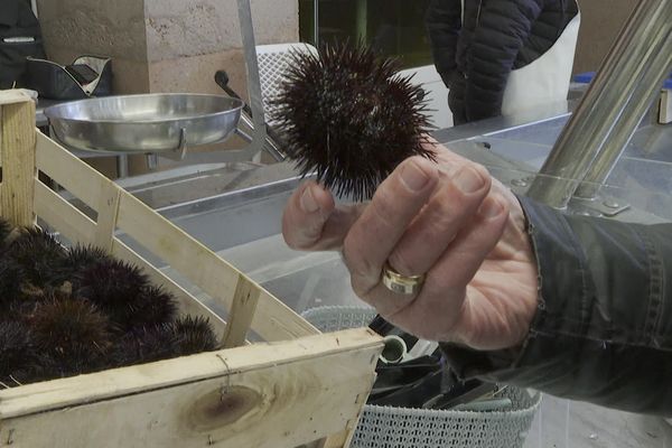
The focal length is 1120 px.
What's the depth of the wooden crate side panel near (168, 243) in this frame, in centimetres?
77.8cm
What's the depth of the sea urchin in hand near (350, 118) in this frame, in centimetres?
59.0cm
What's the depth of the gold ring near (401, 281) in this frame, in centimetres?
57.5cm
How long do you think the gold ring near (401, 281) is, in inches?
0.8in
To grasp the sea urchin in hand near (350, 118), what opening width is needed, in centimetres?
7.9cm
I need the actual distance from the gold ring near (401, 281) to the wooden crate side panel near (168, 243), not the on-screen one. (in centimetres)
25.3cm
